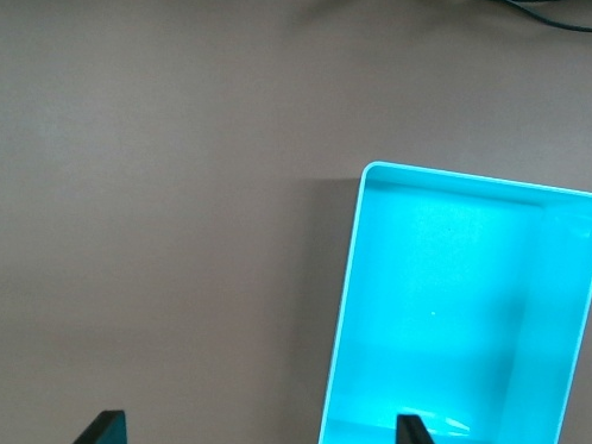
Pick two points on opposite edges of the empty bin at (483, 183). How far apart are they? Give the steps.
Actual size ~ 25.3 cm
Edge pixels: (339, 313), (578, 352)
Size in the image = sqrt((578 - 339)**2 + (352 - 313)**2) = 242 px
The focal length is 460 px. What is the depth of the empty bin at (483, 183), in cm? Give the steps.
Distance = focal length * actual size / size in the image = 460 * 25.3 / 242 = 48.1 cm
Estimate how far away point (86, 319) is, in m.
0.568
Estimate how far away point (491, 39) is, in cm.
52.0
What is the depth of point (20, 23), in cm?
52.9
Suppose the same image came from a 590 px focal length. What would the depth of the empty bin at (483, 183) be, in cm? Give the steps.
Distance = focal length * actual size / size in the image = 590 * 25.3 / 242 = 61.7 cm
